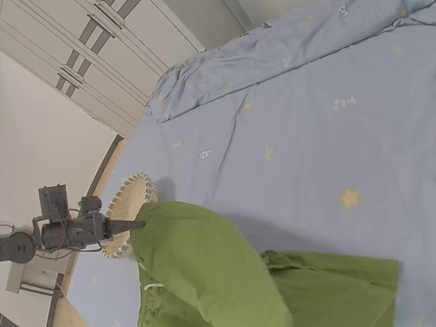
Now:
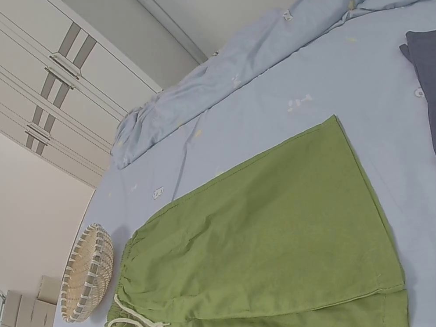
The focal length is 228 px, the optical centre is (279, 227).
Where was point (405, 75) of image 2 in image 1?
[435, 101]
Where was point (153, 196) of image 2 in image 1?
[199, 156]
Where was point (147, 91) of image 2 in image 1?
[189, 49]
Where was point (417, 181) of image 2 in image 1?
[421, 191]
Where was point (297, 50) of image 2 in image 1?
[346, 46]
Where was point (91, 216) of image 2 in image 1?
[122, 163]
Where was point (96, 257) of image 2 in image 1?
[145, 204]
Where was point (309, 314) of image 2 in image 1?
[330, 268]
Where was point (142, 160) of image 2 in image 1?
[185, 119]
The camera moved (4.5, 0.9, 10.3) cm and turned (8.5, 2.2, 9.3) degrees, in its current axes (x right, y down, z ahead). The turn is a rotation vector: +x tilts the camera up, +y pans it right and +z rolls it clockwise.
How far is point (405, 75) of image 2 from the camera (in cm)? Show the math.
Match in image 1: (435, 101)
Lens distortion: too large to triangulate
Estimated depth ≈ 28.3 cm
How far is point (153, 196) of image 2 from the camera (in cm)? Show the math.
Match in image 1: (199, 156)
Lens distortion: too large to triangulate
Estimated depth ≈ 54.0 cm
